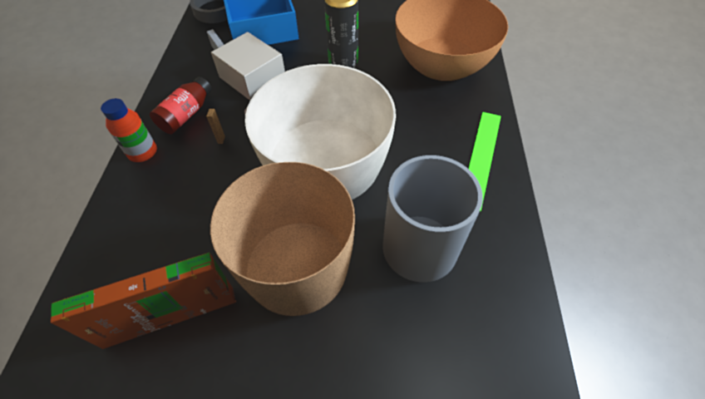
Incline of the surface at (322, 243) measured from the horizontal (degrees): 0
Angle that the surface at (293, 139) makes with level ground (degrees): 0
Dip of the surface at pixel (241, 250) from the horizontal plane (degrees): 83
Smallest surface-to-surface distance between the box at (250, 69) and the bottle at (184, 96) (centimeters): 3.6
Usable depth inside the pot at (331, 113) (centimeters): 9.5
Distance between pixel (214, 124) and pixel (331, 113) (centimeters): 17.9
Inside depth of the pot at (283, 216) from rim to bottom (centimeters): 11.9
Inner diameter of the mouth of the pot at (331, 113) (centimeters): 19.2
